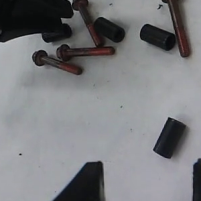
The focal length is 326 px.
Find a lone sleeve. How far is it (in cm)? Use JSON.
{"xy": [169, 137], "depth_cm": 29.1}
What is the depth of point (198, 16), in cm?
32.5
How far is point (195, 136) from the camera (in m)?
0.297
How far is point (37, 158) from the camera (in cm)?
38.5
